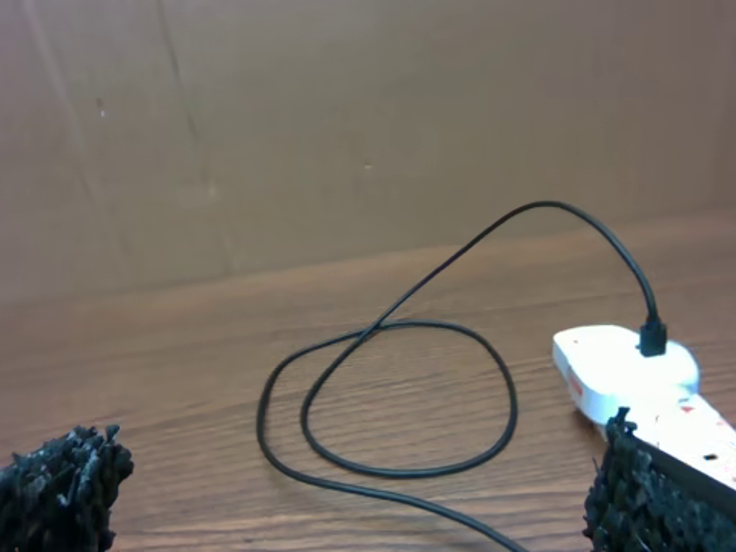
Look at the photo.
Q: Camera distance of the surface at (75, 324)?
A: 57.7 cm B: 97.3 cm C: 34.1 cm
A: A
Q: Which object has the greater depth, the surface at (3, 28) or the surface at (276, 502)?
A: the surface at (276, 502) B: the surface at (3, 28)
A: B
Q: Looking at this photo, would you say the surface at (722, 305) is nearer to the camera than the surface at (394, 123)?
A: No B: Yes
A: B
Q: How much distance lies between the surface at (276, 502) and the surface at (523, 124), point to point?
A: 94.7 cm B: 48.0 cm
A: B
